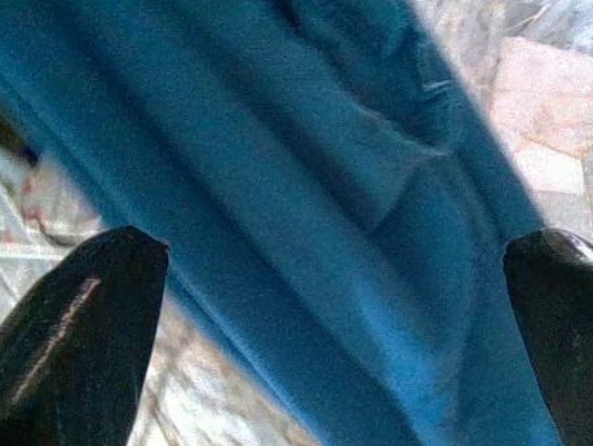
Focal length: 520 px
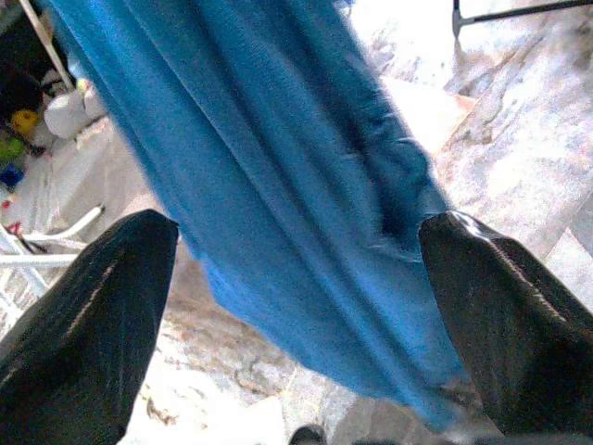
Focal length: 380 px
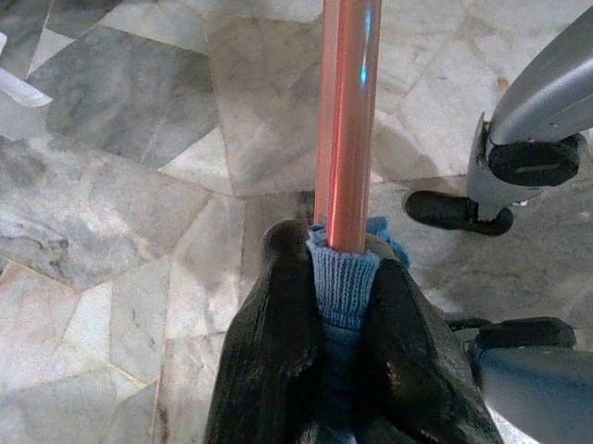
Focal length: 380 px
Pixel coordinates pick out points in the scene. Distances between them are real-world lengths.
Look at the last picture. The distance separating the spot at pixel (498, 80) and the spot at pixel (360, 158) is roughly 0.896 m.
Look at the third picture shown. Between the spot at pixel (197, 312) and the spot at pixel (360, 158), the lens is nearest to the spot at pixel (360, 158).
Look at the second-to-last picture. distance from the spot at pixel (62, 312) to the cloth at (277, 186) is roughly 0.088 m
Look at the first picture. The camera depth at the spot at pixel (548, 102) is 0.940 m.
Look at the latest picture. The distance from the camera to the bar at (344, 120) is 0.064 m.
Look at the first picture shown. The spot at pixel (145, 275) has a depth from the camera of 0.092 m.
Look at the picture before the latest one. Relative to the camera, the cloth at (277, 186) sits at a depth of 0.138 m.
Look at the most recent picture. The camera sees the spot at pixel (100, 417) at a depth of 0.730 m.
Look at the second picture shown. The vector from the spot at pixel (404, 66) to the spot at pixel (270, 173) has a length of 1.104 m.
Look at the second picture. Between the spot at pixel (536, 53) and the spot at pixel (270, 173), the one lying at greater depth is the spot at pixel (536, 53).
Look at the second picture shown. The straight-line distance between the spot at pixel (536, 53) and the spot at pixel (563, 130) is 0.256 m.
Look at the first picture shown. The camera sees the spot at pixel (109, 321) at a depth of 0.076 m.
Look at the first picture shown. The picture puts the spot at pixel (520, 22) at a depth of 1.088 m.
